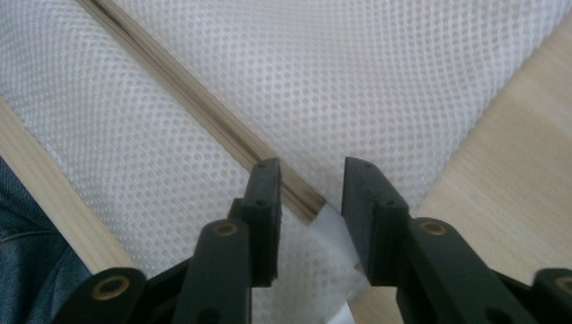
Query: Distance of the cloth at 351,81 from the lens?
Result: The depth is 5.4 in.
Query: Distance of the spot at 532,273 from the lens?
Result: The depth is 4.6 in.
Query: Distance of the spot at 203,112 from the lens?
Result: The depth is 5.5 in.
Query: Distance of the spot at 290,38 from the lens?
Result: The depth is 5.7 in.
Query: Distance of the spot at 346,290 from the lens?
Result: The depth is 4.2 in.
